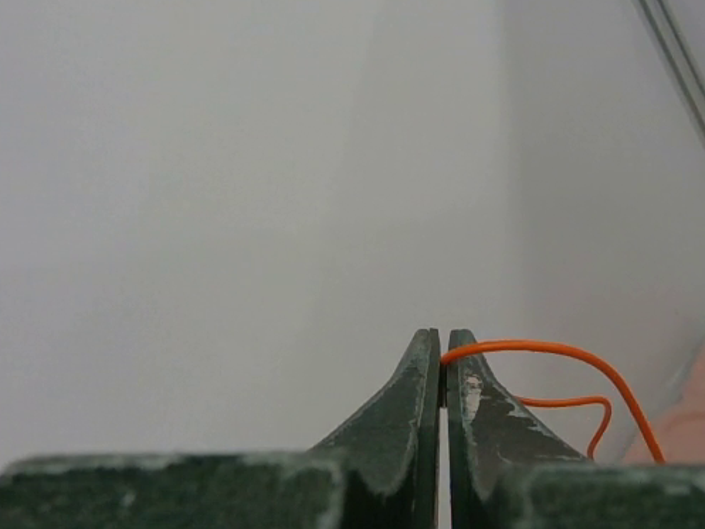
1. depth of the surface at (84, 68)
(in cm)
53.6
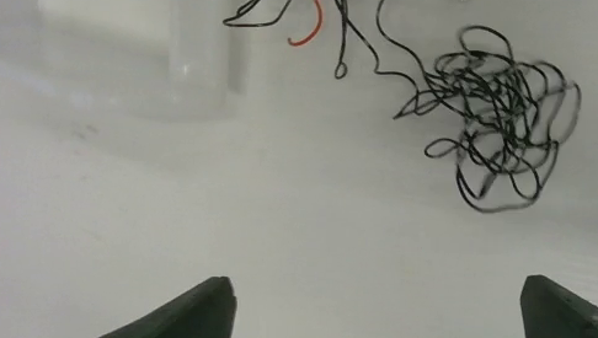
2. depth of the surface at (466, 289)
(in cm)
28.2
